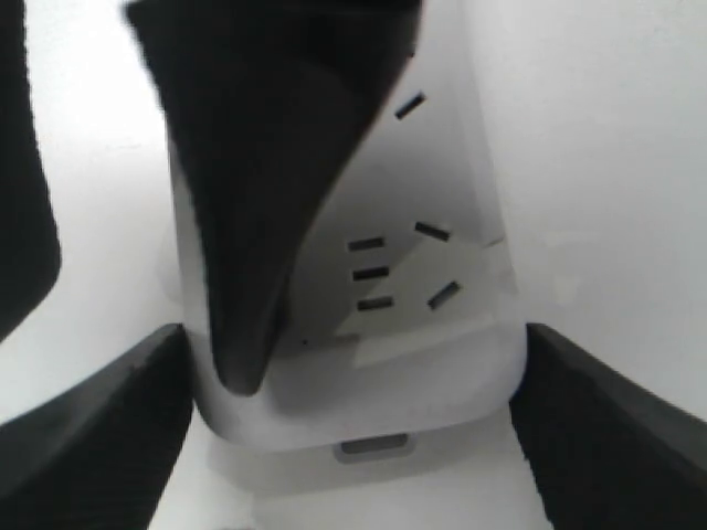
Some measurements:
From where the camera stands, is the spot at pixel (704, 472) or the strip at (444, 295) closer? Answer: The spot at pixel (704, 472).
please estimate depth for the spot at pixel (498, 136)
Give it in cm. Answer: 15.0 centimetres.
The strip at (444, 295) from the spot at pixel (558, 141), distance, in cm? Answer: 6.8 centimetres.
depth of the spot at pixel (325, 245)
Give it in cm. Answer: 11.1 centimetres.
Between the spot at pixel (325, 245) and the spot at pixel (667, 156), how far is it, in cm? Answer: 10.0 centimetres.
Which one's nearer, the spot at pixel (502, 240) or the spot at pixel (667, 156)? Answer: The spot at pixel (502, 240).
